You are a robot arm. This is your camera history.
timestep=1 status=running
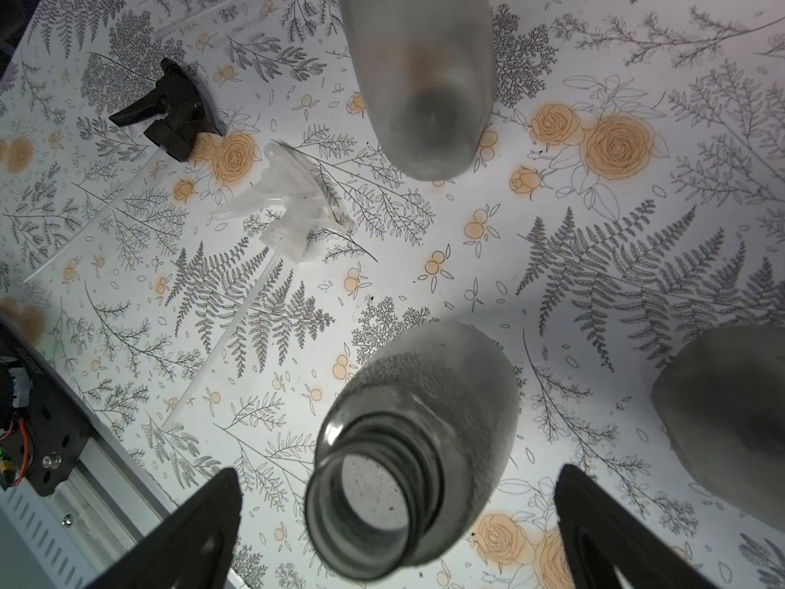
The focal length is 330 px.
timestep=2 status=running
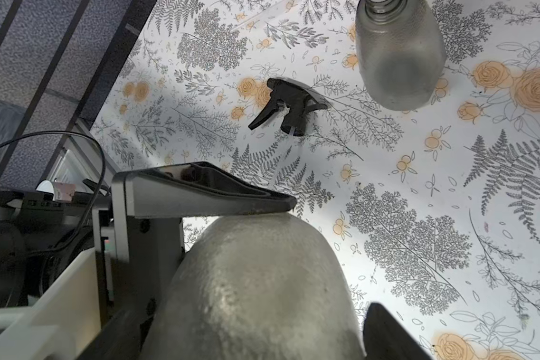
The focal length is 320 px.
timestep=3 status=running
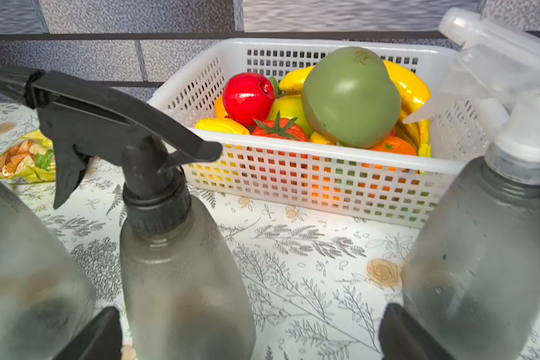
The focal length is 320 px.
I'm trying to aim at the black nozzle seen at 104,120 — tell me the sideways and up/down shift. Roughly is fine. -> 6 centimeters left / 4 centimeters up
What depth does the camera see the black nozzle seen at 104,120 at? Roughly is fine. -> approx. 13 centimeters
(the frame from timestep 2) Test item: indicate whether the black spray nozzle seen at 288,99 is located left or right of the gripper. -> right
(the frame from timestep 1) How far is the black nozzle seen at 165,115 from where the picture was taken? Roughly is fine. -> approx. 30 centimeters
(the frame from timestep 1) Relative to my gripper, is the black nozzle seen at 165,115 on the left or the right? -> left
